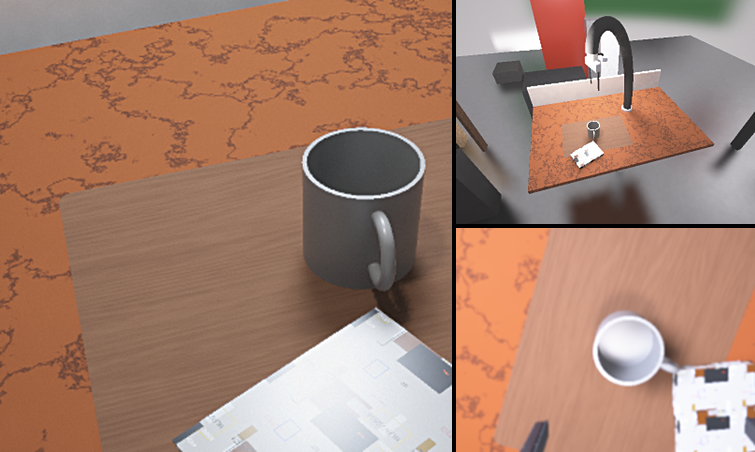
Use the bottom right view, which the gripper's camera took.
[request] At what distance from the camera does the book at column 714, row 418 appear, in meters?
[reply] 0.53
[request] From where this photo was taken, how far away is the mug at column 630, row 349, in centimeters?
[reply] 53
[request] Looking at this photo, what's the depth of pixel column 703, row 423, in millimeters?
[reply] 528
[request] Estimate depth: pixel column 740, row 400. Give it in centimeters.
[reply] 52
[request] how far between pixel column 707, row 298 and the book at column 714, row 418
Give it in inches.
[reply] 7
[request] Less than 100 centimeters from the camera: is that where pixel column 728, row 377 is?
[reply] yes
